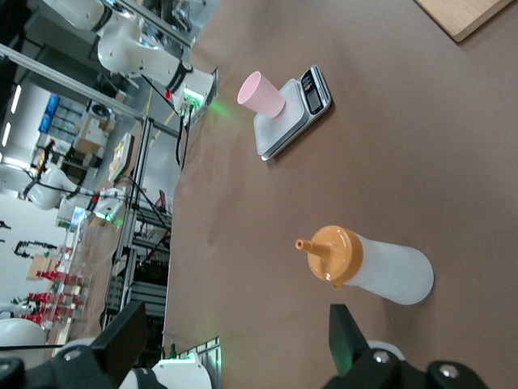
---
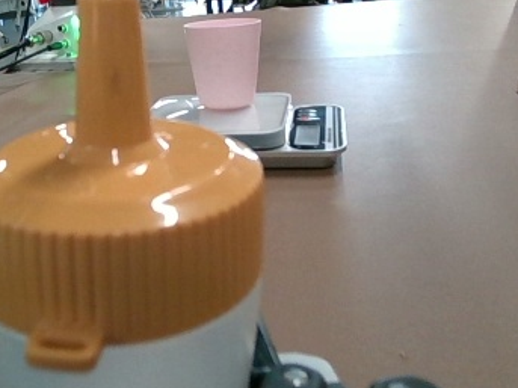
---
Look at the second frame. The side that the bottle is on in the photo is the left.
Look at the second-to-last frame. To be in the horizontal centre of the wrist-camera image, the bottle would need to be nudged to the left.
